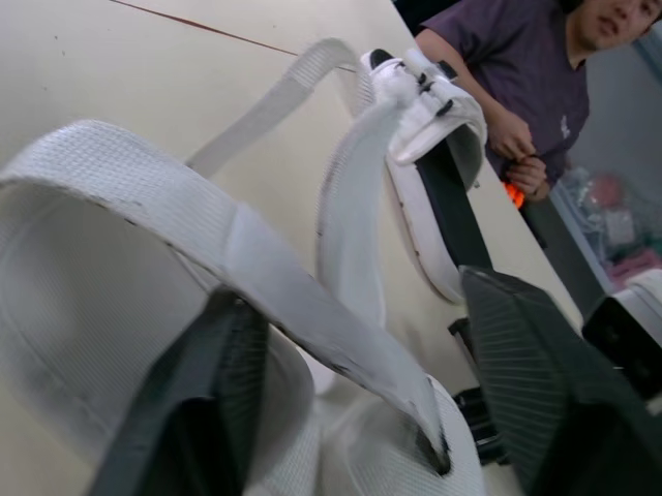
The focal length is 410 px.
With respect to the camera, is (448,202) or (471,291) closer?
(471,291)

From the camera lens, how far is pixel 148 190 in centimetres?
7.1

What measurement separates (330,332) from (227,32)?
0.237 metres

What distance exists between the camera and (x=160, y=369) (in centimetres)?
6.2

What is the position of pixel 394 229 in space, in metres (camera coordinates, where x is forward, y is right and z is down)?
(0.301, 0.045, -0.013)

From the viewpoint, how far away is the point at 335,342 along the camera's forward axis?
7.8 centimetres

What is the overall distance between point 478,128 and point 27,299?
322mm

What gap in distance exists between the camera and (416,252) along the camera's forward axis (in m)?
0.308

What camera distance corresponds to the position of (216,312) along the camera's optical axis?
0.071m

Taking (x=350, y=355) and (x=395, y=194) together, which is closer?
(x=350, y=355)

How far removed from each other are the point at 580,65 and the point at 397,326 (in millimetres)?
1044

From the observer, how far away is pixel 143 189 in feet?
0.232

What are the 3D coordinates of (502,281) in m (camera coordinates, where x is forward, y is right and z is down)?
(0.086, 0.036, 0.007)

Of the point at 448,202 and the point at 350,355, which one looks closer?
the point at 350,355

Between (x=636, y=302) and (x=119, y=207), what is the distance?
0.204 meters

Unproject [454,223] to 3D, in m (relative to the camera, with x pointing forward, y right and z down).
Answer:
(0.316, 0.094, -0.018)

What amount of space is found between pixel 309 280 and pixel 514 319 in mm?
39

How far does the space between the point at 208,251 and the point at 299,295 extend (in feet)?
0.061

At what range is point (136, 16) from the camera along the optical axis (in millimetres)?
198

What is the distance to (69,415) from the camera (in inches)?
3.20

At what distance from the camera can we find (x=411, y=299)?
273mm
